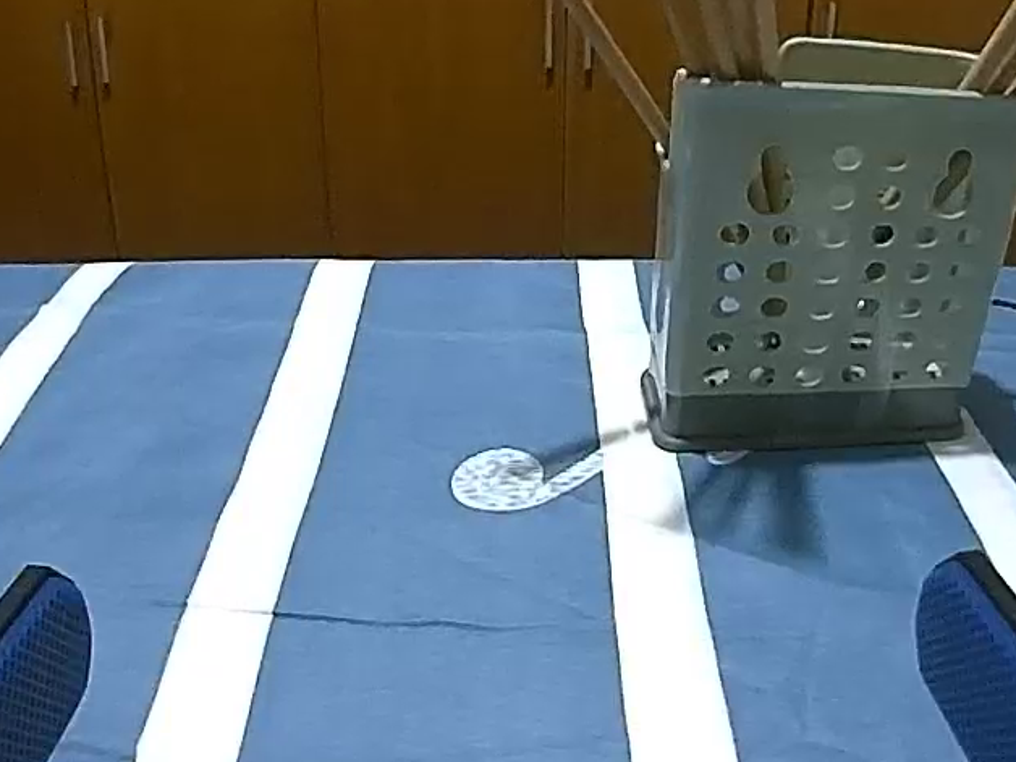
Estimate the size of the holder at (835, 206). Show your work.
Physical span ≈ 15.7 cm
Edge pixels: (826, 445), (858, 41)
Apparent span = √((858 − 826)² + (445 − 41)²) = 405 px
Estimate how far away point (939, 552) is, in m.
0.31
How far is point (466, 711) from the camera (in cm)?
25.6
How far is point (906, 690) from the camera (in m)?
0.26
